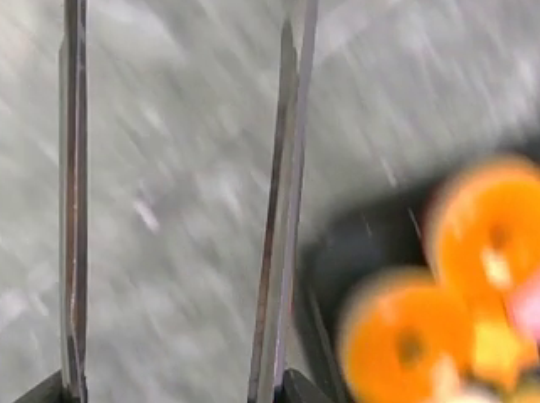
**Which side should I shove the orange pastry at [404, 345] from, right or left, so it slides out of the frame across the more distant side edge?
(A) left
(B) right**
(B)

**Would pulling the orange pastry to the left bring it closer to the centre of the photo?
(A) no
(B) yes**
(B)

